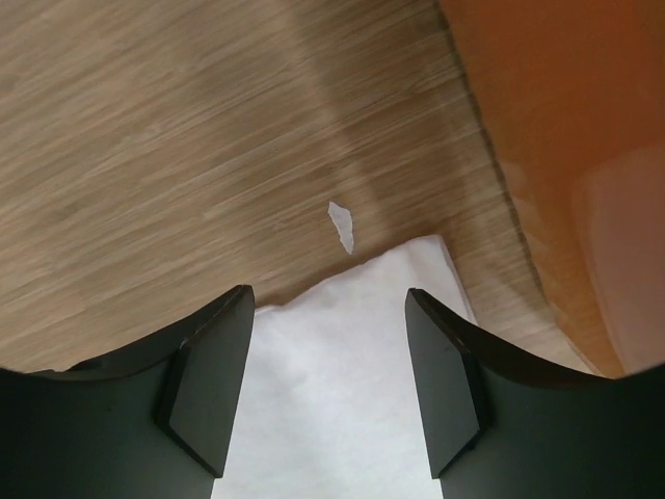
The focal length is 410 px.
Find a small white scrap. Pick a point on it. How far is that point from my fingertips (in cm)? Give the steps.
Where the fingertips would meet: at (326, 298), depth ≈ 14.9 cm
Small white scrap: at (341, 225), depth ≈ 21.6 cm
Ahead = object depth - fingertip depth = 21.6 - 14.9 = 6.7 cm
Right of the fingertips ≈ 0.7 cm
Down from the fingertips ≈ -3.1 cm
Distance = sqrt(ahead^2 + right^2 + down^2) = sqrt(6.7^2 + 0.7^2 + (-3.1)^2) = 7.4 cm
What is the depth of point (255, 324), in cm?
22.9
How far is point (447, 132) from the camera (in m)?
0.202
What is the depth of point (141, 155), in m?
0.214
